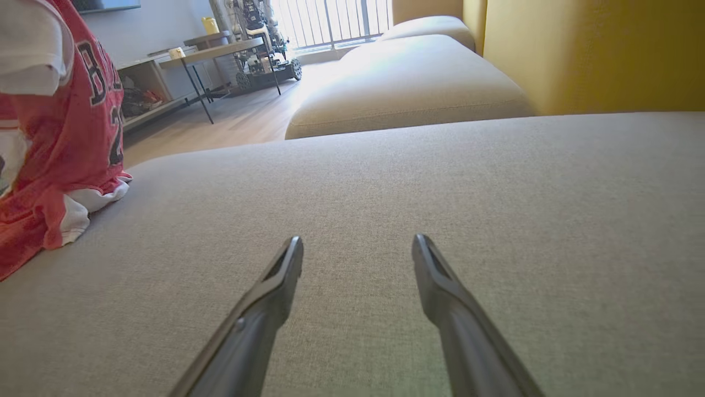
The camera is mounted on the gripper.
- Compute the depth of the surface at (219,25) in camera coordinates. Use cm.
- I'd estimate 291.5 cm.
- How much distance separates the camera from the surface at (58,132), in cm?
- Looks like 29.7 cm.
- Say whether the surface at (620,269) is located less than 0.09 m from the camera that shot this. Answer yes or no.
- No.
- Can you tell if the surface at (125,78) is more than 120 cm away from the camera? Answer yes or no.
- Yes.
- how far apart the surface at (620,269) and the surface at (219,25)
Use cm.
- It comes to 387.3 cm.
